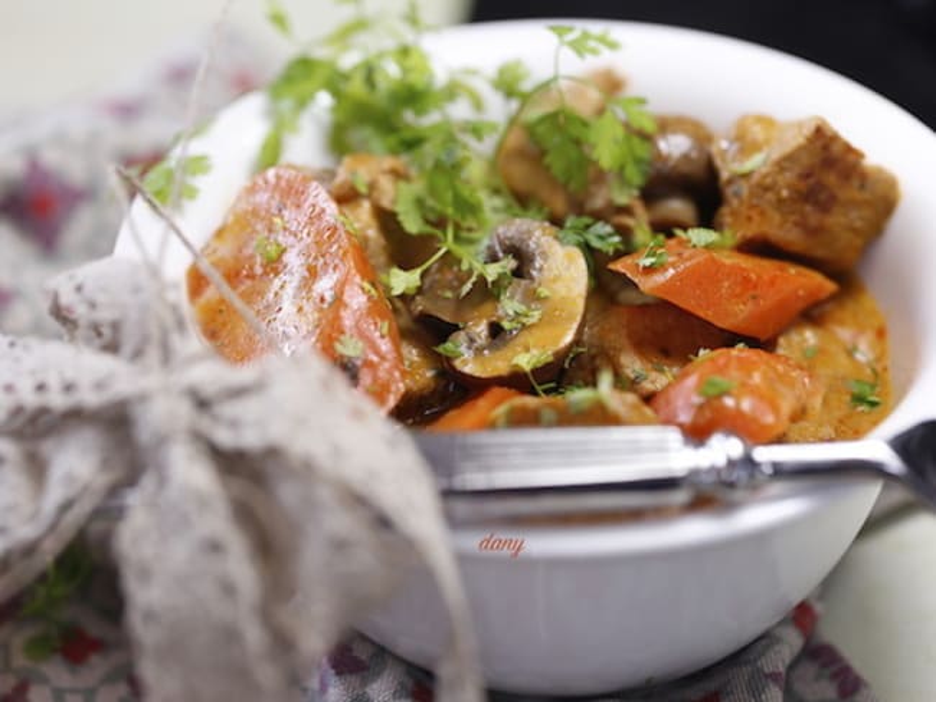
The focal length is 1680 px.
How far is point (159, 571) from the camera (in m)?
0.257
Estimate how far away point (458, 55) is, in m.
0.387
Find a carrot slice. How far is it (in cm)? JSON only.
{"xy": [300, 284], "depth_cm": 32.1}
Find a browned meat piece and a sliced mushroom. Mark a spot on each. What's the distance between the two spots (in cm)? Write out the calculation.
Browned meat piece: pixel (801, 192), depth ≈ 34.4 cm
Sliced mushroom: pixel (524, 310), depth ≈ 32.2 cm
Difference across the image ≈ 6.3 cm
Depth difference = 34.4 − 32.2 = 2.2 cm
Distance = √(difference across the image² + depth difference²) = √(6.3² + 2.2²) = 6.7 cm
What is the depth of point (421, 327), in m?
0.334
